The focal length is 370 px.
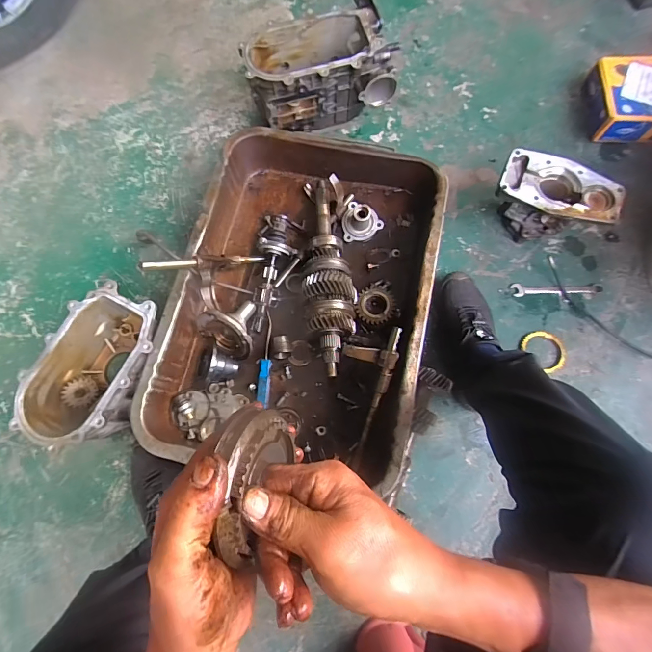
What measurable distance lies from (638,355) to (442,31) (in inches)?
33.01

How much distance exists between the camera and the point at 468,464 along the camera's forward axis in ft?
2.170

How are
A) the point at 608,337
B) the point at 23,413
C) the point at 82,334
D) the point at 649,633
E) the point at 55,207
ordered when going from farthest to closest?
the point at 55,207, the point at 608,337, the point at 82,334, the point at 23,413, the point at 649,633

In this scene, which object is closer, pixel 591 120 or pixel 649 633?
pixel 649 633

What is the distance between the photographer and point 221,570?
0.643 feet

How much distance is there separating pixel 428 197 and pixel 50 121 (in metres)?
0.895

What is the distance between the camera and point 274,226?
2.365 feet

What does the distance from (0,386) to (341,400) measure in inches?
26.07

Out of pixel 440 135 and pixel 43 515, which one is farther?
pixel 440 135

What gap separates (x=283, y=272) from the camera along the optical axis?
0.723 m

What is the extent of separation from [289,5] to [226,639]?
47.67 inches

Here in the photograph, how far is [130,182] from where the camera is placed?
2.692ft

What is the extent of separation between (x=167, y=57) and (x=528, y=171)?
896mm

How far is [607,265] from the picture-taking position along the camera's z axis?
29.43 inches

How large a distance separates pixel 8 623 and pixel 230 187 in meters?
0.854

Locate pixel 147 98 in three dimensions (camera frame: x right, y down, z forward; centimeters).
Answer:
(-43.3, -54.9, 88.3)

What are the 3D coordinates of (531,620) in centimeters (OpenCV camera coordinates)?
(10.6, 15.4, 19.9)

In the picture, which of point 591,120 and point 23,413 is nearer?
point 23,413

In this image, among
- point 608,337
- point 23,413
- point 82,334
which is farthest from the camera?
point 608,337

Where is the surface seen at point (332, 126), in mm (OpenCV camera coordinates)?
(11, -451, 847)

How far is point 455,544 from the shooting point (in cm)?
62.8

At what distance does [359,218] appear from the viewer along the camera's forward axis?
72.9cm

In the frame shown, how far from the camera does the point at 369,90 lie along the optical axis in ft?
2.517
